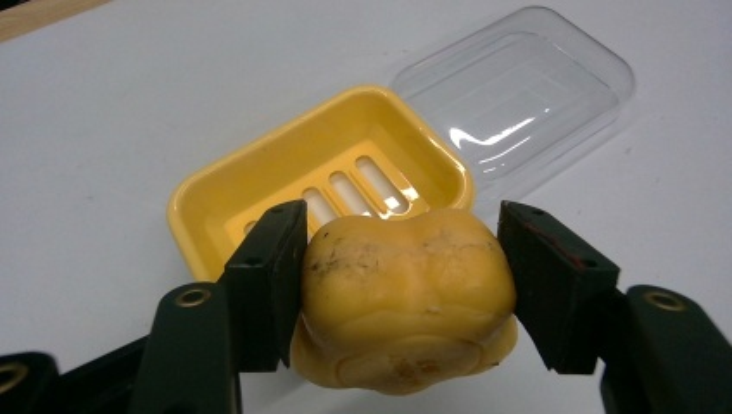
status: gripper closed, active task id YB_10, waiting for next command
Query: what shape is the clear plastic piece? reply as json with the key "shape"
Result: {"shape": "rounded rectangle"}
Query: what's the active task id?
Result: the active task id is YB_10.
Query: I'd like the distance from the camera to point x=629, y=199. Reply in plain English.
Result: That's 20.3 cm.
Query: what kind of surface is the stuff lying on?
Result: it's on a plain, pale flat surface.
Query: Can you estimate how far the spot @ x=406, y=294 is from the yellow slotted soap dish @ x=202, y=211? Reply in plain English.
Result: Straight line: 14.1 cm.
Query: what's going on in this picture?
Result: a dark gripper is holding a lumpy yellow object with some dark marks on it, in front of a yellow slotted dish and a clear plastic lid.
